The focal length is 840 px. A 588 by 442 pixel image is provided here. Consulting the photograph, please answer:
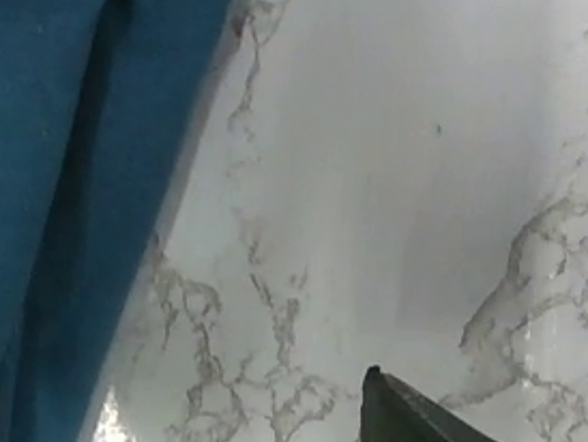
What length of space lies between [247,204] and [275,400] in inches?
1.58

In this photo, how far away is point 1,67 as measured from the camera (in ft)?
0.469

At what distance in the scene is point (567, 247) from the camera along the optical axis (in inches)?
6.34

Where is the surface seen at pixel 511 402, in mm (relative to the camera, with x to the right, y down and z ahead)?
(41, 35, 165)

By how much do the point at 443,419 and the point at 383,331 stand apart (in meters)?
0.047

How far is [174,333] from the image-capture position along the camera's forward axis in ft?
0.558

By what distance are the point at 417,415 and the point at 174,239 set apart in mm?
67

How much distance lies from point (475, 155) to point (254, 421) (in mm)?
68

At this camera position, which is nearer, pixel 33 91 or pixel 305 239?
pixel 33 91

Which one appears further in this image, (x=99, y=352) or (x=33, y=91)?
(x=99, y=352)

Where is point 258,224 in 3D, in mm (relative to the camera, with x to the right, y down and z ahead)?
(-7, 1, 166)

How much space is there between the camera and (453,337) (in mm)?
165

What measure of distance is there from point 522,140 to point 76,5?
0.274 feet

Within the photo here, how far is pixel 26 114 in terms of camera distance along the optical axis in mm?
144

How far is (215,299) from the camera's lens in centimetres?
16.9

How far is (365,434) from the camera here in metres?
0.146

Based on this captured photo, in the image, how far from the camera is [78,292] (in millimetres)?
162

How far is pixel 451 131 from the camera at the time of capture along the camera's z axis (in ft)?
0.527

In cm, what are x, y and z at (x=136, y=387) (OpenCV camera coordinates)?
(-3.3, 3.5, 17.2)

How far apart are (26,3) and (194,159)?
0.142 ft

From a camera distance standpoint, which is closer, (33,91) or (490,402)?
(33,91)
